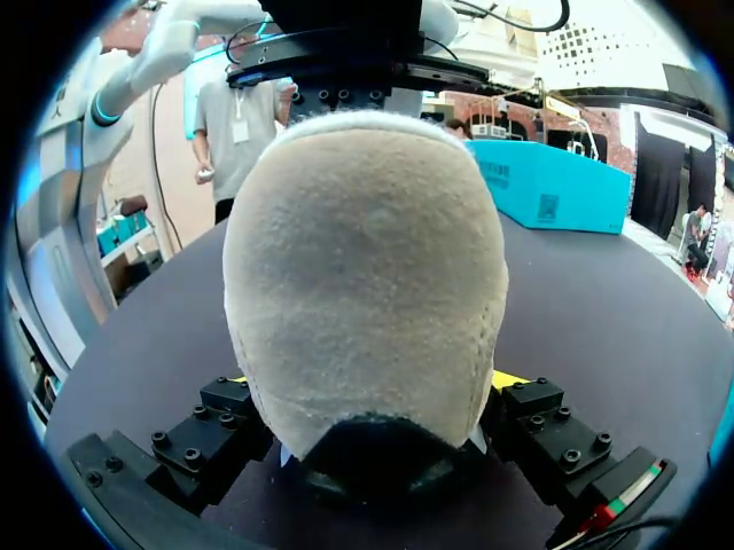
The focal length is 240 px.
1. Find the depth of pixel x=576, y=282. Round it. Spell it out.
twenty centimetres
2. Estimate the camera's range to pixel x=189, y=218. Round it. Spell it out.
one hundred eighty-six centimetres
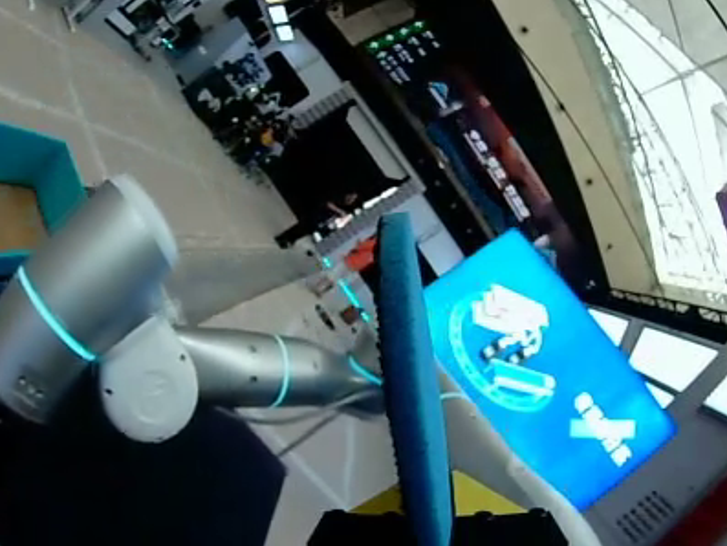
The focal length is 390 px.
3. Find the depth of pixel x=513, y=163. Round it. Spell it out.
seven hundred nine centimetres
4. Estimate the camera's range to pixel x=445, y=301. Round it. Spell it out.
one hundred forty-nine centimetres
